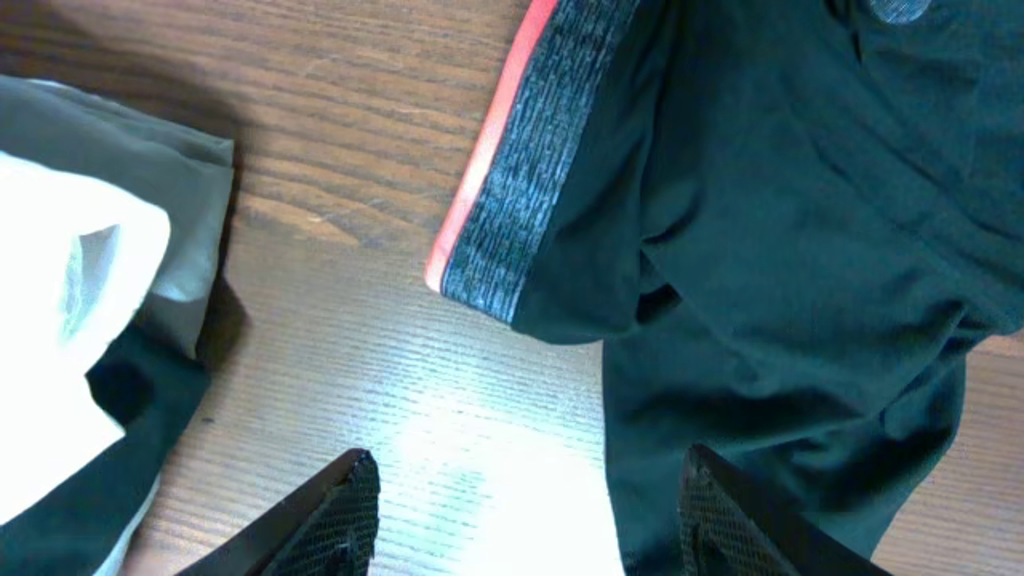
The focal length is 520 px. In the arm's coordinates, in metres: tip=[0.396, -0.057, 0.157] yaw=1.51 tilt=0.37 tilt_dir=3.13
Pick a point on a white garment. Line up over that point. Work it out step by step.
White garment: pixel (84, 234)
Where the gripper would land: (520, 330)
Offset right in the image ≈ -0.152 m
Offset up in the image ≈ 0.044 m
Image right, in the arm's axes = (cos(yaw), sin(yaw)) = (cos(1.51), sin(1.51)) = (0.061, 0.998)
Image up, in the arm's axes = (-sin(yaw), cos(yaw)) = (-0.998, 0.061)
Move = offset right × image right + offset up × image up = -0.152 × (0.061, 0.998) + 0.044 × (-0.998, 0.061) = (-0.053, -0.149) m
Target = tip + move = (0.396, -0.057) + (-0.053, -0.149) = (0.343, -0.206) m
Distance to move = √((-0.053)² + (-0.149)²) = 0.158 m
Lined up before the move (within 0.02 m)? 0.158 ≥ 0.02, so no
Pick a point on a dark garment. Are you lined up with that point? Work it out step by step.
Dark garment: pixel (776, 237)
Where the gripper would land: (520, 330)
Offset right in the image ≈ 0.118 m
Offset up in the image ≈ 0.046 m
Image right, in the arm's axes = (cos(yaw), sin(yaw)) = (cos(1.51), sin(1.51)) = (0.061, 0.998)
Image up, in the arm's axes = (-sin(yaw), cos(yaw)) = (-0.998, 0.061)
Move = offset right × image right + offset up × image up = 0.118 × (0.061, 0.998) + 0.046 × (-0.998, 0.061) = (-0.039, 0.121) m
Target = tip + move = (0.396, -0.057) + (-0.039, 0.121) = (0.357, 0.064) m
Distance to move = √((-0.039)² + 0.121²) = 0.127 m
Lined up (within 0.02 m)? 0.127 ≥ 0.02, so no
